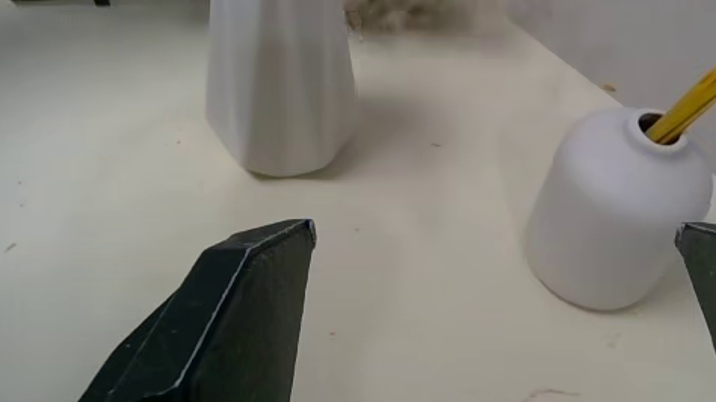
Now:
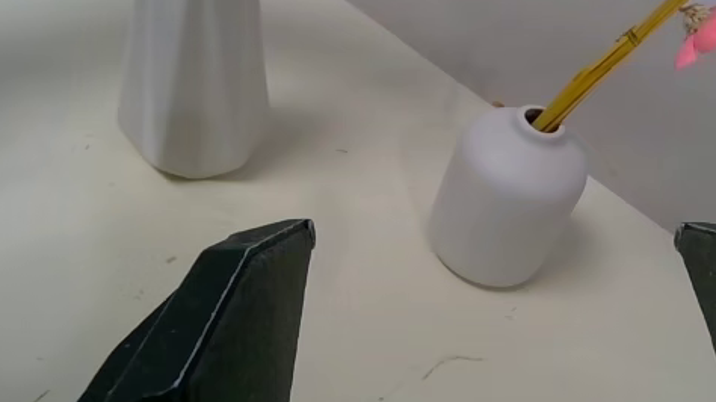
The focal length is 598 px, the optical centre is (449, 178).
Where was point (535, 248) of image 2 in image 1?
[645, 273]
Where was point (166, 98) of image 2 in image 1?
[247, 97]
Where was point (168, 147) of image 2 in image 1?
[251, 145]
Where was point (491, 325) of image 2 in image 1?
[590, 355]
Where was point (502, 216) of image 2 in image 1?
[606, 238]
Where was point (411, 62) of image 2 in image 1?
[517, 43]
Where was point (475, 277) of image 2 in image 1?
[573, 299]
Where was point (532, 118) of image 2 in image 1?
[647, 125]
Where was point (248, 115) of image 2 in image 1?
[332, 112]
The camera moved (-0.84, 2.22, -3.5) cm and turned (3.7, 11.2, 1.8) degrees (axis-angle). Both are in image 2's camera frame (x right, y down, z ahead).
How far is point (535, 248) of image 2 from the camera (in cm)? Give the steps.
In image 1: (645, 273)
Lens distortion: small
With the camera's turn undone = (645, 273) rotated by (-3.7, -11.2, -1.8) degrees = (527, 304)
Shift in y = 304 - 248 = 56 px
Pixels from centre = 304 - 178 = 126 px
Depth = (focal length × move down - pixels from centre × move ahead) / shift = (598 × 2.22 - 126 × (-3.5)) / 56 = (1327.56 - (-441)) / 56 = 1768.56 / 56 = 31.6 cm
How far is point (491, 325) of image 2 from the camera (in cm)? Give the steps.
In image 1: (590, 355)
Lens distortion: small
With the camera's turn undone = (590, 355) rotated by (-3.7, -11.2, -1.8) degrees = (478, 390)
Shift in y = 390 - 325 = 65 px
Pixels from centre = 390 - 178 = 212 px
Depth = (focal length × move down - pixels from centre × move ahead) / shift = (598 × 2.22 - 212 × (-3.5)) / 65 = (1327.56 - (-742)) / 65 = 2069.56 / 65 = 31.8 cm
